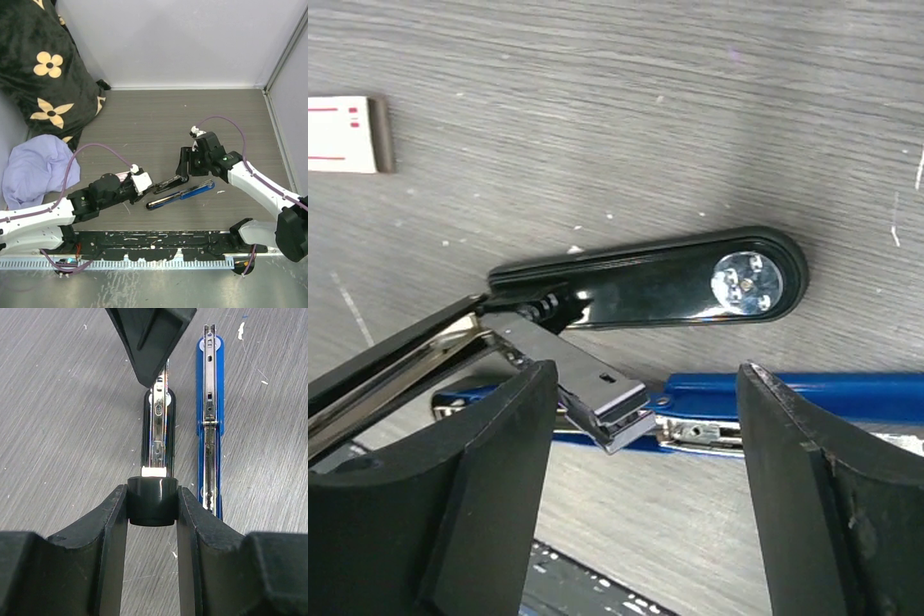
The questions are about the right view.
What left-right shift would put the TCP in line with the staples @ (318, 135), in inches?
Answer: Left by 7.2 inches
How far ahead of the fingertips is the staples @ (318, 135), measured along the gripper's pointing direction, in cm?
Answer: 16.9 centimetres
